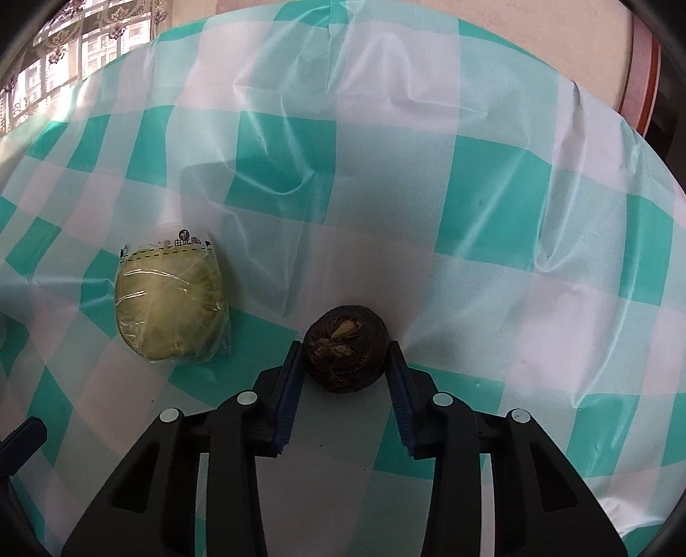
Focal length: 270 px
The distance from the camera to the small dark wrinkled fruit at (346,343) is 4.3 inches.
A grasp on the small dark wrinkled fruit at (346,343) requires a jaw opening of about 1.4 inches.
